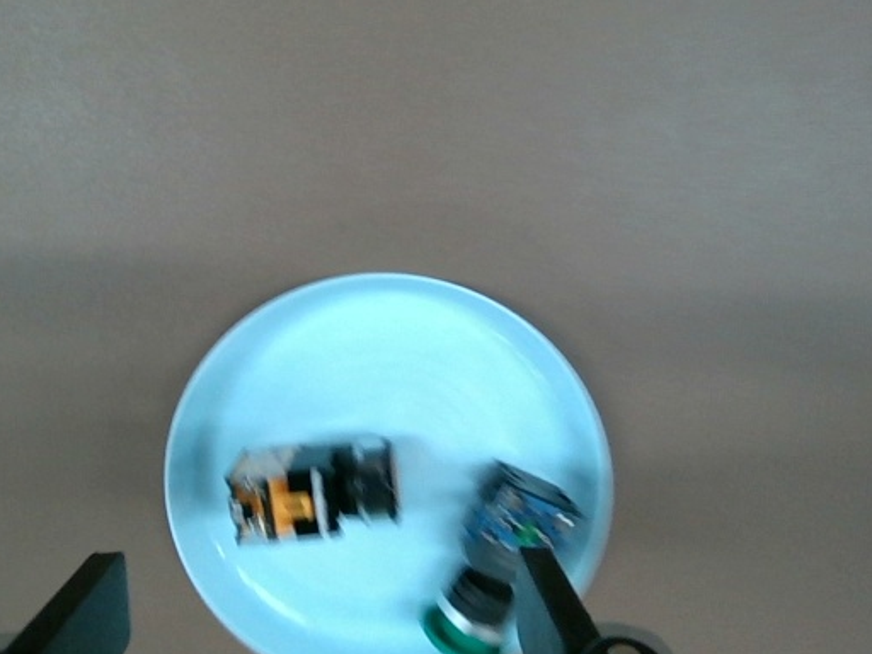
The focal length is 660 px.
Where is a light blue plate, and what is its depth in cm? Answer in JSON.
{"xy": [418, 361], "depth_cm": 28.5}
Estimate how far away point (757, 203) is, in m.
0.272
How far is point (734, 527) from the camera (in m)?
0.292
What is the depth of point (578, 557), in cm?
28.0
